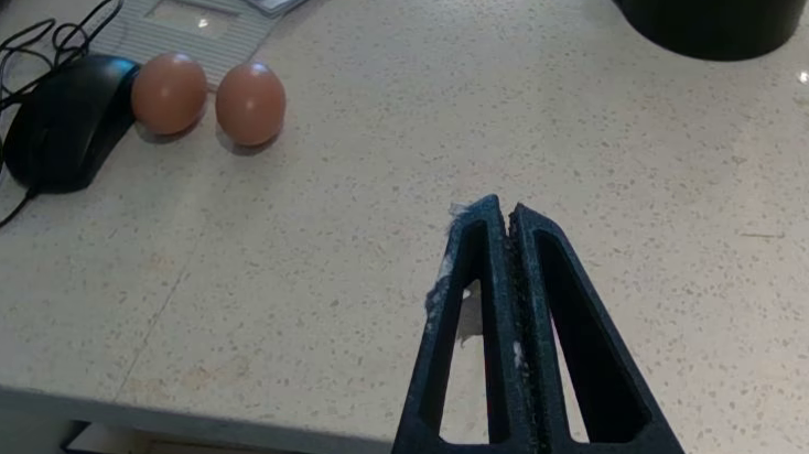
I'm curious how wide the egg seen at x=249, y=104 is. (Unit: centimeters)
4.3 cm
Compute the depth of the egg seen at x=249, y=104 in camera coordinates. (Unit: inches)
17.6 in
